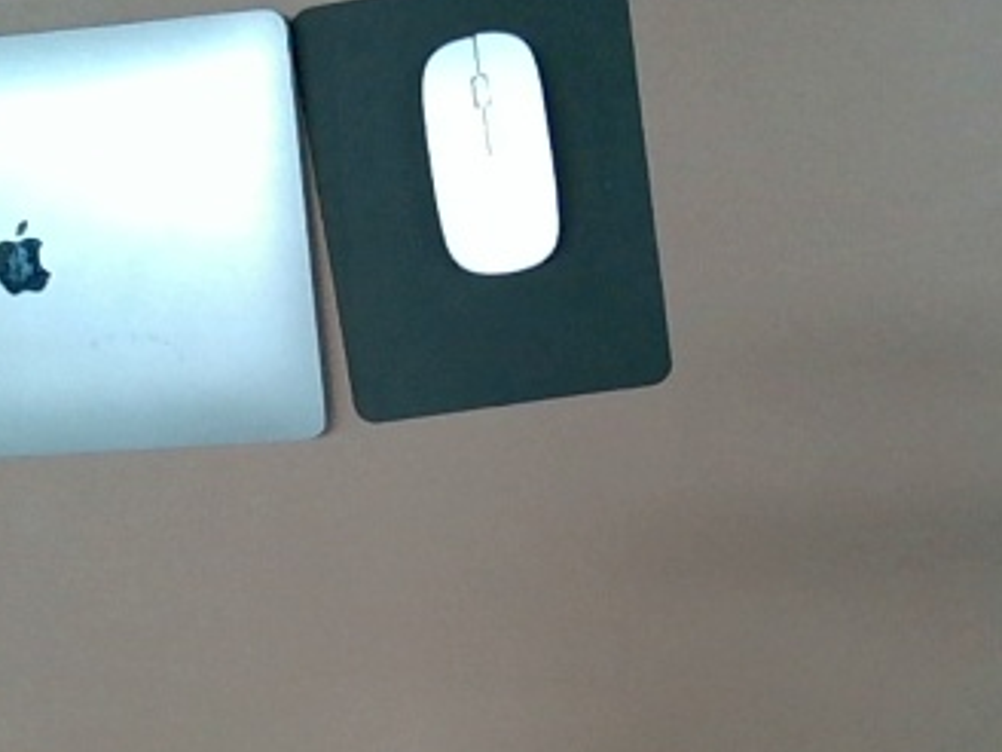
If a gripper can open just wide enough to grasp the silver laptop, can it open wide enough to grasp the mouse?
Options: yes | no
Answer:
yes
A case fits the silver laptop snugly. Would there be room to spare if the mouse were put in it instead?
Options: yes | no
Answer:
yes
To swap the mouse and the silver laptop, which way should someone at the camera slide the silver laptop, left or right?
Options: left | right
Answer:
right
If a sideways scanning beam hits the mouse after the silver laptop, is it travelling toward the left or right?
Options: right | left
Answer:
right
